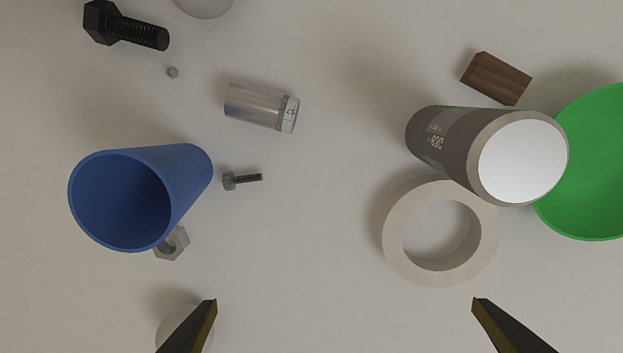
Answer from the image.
How far are the tips of the gripper jaws from the battery near (261, 107)? Answer in inches. No need to be exact. Digits only.
7
How far are the tips of the gripper jaws from the cup near (136, 193)? Answer in inches. No need to be exact. Digits only.
9
How far are the tips of the gripper jaws from the nut near (170, 250)? Answer in inches. No need to be exact. Digits only.
11
How far are the tips of the gripper jaws from pixel (448, 137)? Answer in inches. No need to be exact. Digits only.
5
How far are the tips of the gripper jaws from the block near (496, 79)? Answer in inches. No need to be exact. Digits only.
10
